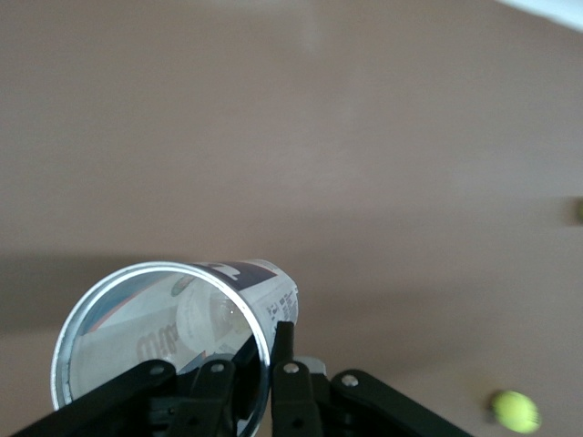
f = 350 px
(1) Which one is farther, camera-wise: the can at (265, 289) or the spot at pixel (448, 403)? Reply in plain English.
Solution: Looks like the spot at pixel (448, 403).
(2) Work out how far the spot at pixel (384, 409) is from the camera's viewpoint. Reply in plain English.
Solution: I'd say 9.9 centimeters.
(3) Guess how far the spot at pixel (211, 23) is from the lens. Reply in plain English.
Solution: I'd estimate 41.5 centimeters.
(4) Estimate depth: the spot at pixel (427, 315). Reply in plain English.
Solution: 59.8 centimeters or so.
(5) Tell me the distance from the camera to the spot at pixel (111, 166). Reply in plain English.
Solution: Roughly 38.5 centimeters from the viewpoint.
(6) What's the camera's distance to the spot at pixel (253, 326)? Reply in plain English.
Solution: Looks like 13.2 centimeters.
